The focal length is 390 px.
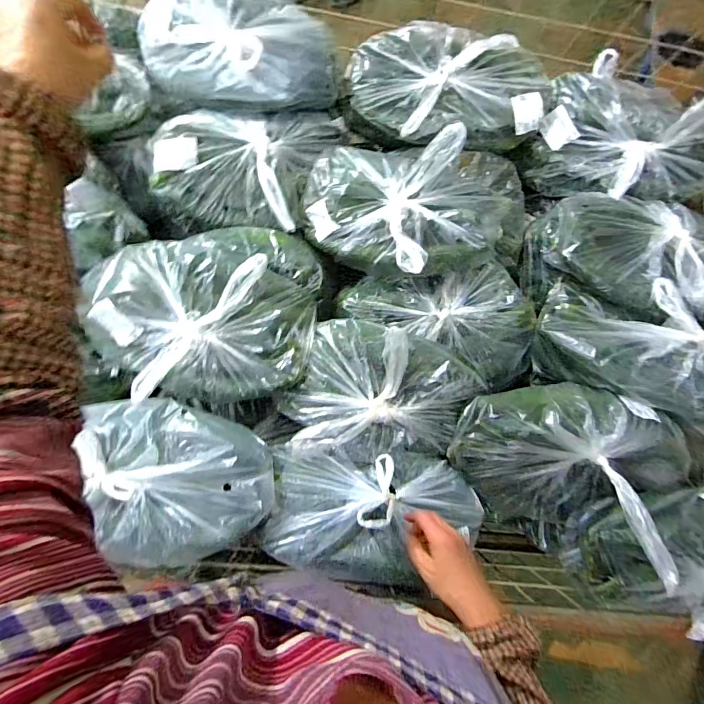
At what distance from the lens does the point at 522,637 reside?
38.6cm

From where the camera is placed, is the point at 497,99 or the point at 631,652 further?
the point at 631,652

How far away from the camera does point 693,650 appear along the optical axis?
1.240 metres

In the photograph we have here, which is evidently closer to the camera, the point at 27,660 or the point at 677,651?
the point at 27,660

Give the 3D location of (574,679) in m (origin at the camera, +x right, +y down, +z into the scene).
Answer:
(0.716, 1.051, 1.259)

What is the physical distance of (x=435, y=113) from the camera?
2.480 ft

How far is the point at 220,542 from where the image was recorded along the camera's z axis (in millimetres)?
524

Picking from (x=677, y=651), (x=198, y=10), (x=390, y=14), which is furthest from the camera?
(x=390, y=14)

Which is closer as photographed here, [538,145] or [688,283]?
[688,283]

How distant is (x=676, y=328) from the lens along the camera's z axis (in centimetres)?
60.4

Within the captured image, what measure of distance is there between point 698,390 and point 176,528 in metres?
0.761

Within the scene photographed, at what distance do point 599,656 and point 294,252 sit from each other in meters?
1.589

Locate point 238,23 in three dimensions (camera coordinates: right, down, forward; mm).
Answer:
(-192, -554, 661)

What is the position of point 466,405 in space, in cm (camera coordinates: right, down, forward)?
(18.1, 8.5, 61.9)

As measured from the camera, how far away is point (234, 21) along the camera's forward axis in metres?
0.660

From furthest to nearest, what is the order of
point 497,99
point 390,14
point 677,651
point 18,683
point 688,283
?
1. point 390,14
2. point 677,651
3. point 497,99
4. point 688,283
5. point 18,683

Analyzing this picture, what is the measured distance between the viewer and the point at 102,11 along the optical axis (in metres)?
0.736

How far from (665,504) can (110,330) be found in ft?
2.814

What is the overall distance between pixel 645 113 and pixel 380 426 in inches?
28.74

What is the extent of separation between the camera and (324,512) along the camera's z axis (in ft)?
1.804

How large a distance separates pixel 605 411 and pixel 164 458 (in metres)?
0.624

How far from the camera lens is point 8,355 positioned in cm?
22.2

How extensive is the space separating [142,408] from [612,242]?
30.58 inches
